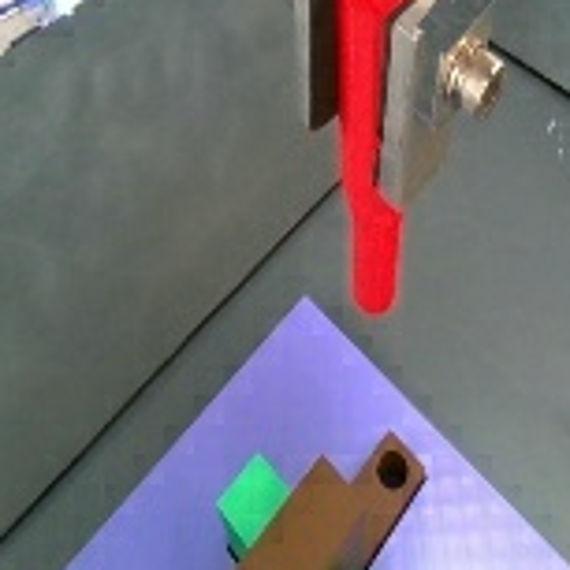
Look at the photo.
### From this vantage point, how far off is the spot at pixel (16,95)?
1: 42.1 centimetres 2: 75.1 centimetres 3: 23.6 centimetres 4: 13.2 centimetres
1

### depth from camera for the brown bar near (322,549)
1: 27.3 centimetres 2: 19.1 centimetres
1

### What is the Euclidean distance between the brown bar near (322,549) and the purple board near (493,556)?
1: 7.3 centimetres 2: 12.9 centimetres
2

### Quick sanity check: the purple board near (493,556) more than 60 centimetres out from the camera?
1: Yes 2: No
2

